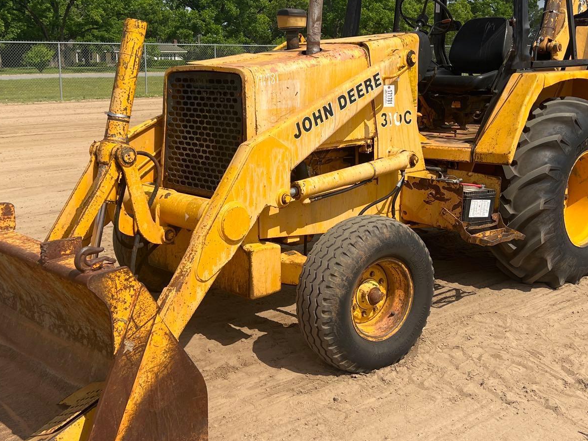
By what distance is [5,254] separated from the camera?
358 centimetres

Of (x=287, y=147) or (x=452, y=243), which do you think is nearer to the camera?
(x=287, y=147)

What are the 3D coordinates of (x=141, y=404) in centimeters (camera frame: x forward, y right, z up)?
(299, -61, -73)

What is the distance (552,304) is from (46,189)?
241 inches

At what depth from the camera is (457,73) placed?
19.7 feet

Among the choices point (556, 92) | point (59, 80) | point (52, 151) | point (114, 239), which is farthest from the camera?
point (59, 80)

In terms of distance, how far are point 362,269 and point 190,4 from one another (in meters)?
42.2

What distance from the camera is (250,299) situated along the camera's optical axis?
15.0ft

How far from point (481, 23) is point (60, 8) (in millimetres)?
35166

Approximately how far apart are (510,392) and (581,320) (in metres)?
1.29

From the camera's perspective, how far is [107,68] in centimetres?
2693

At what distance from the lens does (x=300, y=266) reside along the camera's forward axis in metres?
4.12

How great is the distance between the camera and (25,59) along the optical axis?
23052 mm

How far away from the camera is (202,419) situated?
3.21 metres

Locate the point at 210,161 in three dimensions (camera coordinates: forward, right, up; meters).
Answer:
(4.32, -0.49, 0.35)

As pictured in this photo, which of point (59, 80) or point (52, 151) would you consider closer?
point (52, 151)

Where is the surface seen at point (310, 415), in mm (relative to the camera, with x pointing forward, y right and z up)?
(3791, 81, -971)

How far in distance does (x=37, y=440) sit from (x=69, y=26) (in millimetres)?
37321

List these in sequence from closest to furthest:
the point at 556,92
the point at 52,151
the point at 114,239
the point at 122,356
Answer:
the point at 122,356, the point at 114,239, the point at 556,92, the point at 52,151

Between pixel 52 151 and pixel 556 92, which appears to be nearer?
pixel 556 92

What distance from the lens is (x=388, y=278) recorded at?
14.2 ft

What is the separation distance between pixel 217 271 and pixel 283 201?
0.59 metres

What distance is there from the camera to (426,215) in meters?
5.18
